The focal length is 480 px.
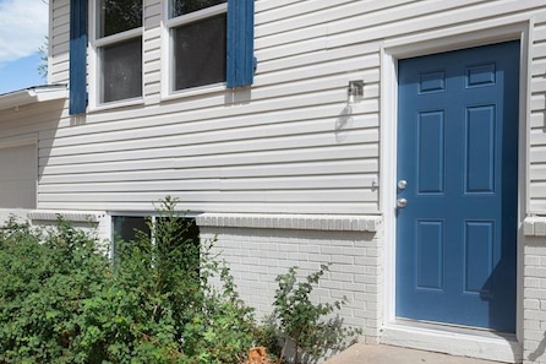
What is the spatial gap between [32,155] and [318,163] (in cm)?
492

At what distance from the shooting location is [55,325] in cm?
374

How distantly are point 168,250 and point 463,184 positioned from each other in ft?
7.37

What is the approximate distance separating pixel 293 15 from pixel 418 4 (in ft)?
3.82

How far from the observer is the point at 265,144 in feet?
14.7

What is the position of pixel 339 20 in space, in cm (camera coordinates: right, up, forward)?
(57, 135, 408)

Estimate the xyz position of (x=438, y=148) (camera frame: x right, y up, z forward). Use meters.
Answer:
(1.25, 0.25, 3.54)

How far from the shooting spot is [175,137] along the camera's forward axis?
5.20 metres

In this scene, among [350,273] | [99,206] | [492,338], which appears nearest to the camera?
[492,338]

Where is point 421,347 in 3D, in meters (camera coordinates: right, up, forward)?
(1.08, -1.21, 3.36)

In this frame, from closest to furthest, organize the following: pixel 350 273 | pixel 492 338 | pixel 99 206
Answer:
pixel 492 338, pixel 350 273, pixel 99 206

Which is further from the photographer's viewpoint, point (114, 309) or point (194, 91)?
point (194, 91)

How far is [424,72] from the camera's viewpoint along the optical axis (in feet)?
12.1

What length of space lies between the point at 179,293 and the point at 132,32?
359cm

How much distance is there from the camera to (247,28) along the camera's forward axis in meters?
4.62

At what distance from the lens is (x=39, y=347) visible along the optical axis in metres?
3.91

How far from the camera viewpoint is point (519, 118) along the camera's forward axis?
3.18 metres

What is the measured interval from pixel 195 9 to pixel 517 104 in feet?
11.3

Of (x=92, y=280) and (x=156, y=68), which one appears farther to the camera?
(x=156, y=68)

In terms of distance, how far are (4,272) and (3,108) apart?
3.46m

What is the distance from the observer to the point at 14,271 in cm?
443

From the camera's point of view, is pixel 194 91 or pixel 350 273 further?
pixel 194 91

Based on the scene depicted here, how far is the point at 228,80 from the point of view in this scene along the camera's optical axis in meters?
4.71
